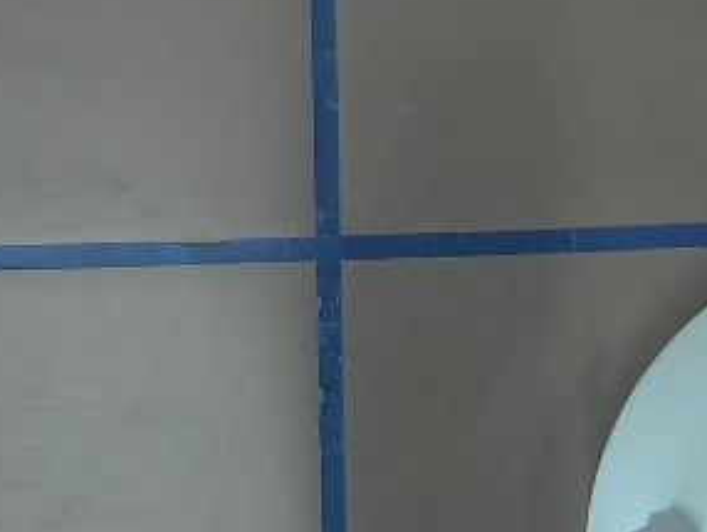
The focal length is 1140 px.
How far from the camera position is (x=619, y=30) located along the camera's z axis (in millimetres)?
445

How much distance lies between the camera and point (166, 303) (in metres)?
0.453

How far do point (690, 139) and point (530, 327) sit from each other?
9.8cm

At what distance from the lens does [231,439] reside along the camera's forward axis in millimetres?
464

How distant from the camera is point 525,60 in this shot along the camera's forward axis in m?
0.445

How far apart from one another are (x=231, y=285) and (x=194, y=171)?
0.047 meters

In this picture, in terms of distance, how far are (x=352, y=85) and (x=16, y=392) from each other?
181mm

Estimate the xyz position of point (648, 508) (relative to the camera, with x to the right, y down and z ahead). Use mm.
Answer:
(100, 82, 393)

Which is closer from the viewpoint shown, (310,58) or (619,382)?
(310,58)

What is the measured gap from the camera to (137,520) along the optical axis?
0.467 metres

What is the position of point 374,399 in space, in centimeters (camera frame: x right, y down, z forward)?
(0.8, 5.4, 46.4)

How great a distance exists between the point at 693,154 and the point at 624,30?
0.056 m

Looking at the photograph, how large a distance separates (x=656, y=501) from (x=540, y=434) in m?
0.084

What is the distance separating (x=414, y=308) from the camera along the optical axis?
0.459 m

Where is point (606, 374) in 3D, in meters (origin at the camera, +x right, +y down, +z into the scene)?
(0.102, 0.044, 0.468)

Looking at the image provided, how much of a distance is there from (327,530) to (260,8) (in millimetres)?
212

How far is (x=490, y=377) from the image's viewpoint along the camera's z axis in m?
0.465

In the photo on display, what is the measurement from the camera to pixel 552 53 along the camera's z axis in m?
0.445

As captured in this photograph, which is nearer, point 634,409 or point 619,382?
point 634,409

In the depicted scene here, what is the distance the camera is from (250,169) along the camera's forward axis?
17.55 inches
